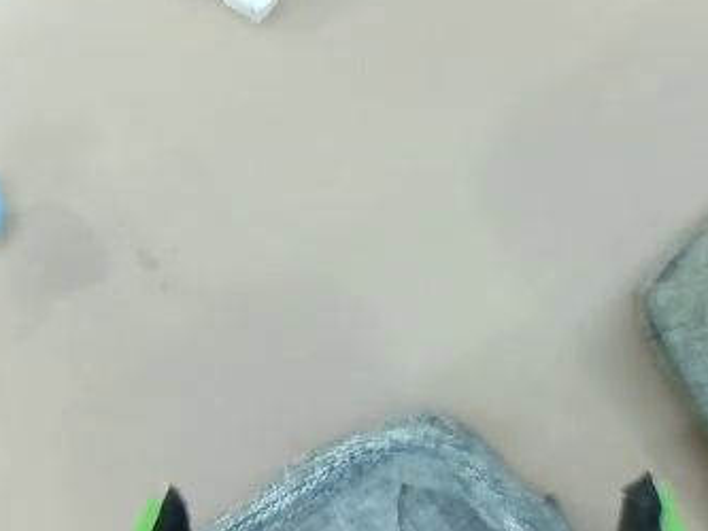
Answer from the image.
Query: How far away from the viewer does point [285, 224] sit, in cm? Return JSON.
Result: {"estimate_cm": 28.3}
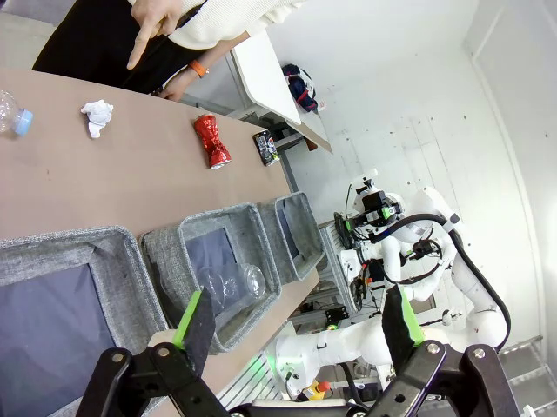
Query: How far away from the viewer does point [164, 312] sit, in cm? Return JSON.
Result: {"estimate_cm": 46.3}
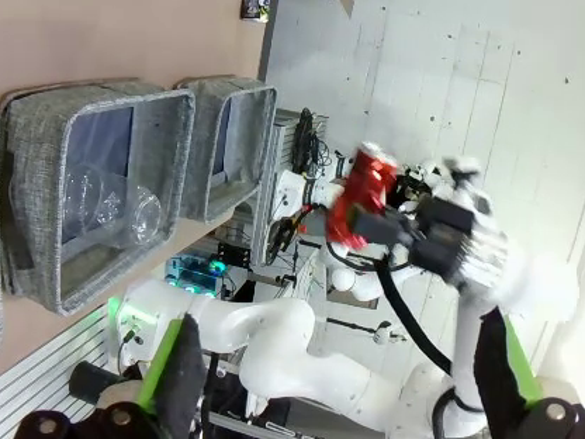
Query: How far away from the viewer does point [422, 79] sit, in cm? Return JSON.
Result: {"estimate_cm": 332.6}
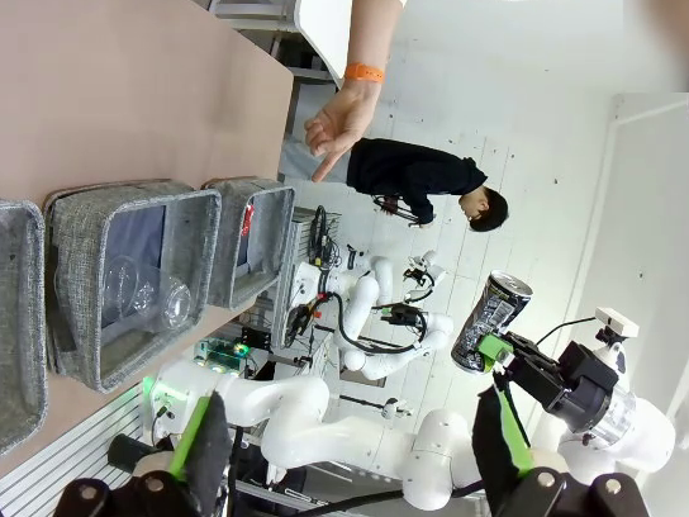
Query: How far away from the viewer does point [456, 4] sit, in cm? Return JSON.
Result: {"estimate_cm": 236.7}
